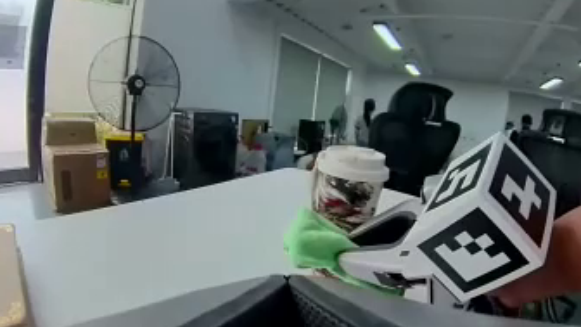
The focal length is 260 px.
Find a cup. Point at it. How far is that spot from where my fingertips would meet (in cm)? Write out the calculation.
Where the fingertips would meet: pixel (301, 267), depth ≈ 11.0 cm
Cup: pixel (348, 185), depth ≈ 29.2 cm
Forward = object depth − fingertip depth = 29.2 − 11.0 = 18.2 cm
Right of the fingertips ≈ 6.7 cm
Down from the fingertips ≈ -0.9 cm
Total distance = √(forward² + right² + down²) = √(18.2² + 6.7² + (-0.9)²) = 19.4 cm
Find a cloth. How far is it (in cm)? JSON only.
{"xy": [319, 236], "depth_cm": 27.4}
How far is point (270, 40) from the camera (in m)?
4.13
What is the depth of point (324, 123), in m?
5.48
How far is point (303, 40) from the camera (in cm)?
480.4
